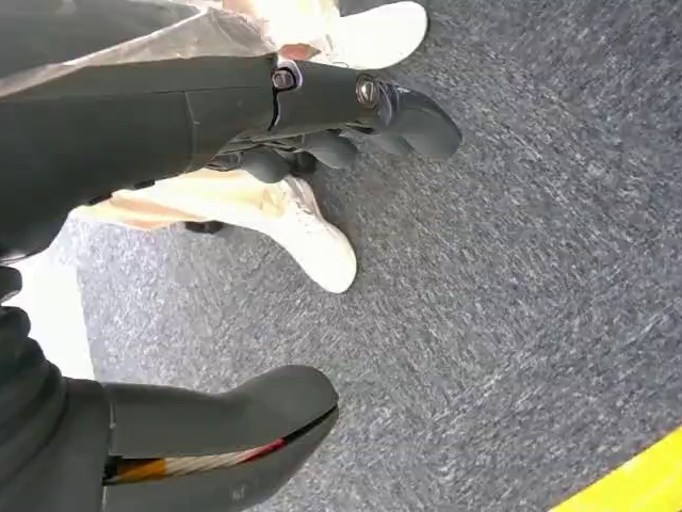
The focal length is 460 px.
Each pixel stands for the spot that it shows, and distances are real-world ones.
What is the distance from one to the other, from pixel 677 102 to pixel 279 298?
66.1cm

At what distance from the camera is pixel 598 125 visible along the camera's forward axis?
0.547 metres

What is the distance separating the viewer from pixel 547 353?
1.805ft

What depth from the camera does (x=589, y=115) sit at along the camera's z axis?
1.823 feet

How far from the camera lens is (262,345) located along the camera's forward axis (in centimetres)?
88.0

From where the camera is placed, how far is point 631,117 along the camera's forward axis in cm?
52.5

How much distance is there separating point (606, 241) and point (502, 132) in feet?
0.662

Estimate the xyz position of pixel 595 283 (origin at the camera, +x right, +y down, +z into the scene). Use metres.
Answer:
(0.294, 0.032, 0.527)

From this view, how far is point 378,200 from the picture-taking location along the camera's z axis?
0.752 metres

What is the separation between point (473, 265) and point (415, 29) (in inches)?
15.28

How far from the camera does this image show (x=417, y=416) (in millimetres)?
653

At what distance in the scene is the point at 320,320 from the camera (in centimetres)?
79.5

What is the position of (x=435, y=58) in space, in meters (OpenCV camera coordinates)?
(0.147, -0.309, 0.713)

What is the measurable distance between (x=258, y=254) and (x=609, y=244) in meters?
0.628

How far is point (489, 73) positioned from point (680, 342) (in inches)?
16.48

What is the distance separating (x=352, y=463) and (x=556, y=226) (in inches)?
18.35

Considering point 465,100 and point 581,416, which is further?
point 465,100

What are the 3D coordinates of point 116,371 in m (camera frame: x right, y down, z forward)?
(-0.622, 0.321, 1.253)

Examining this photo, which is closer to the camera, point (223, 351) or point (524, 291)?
point (524, 291)

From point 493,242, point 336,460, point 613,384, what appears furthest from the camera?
point 336,460

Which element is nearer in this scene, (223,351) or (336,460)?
(336,460)

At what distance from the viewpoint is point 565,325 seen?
54.1 centimetres

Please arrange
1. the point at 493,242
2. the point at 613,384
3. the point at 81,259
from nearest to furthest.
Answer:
the point at 613,384
the point at 493,242
the point at 81,259
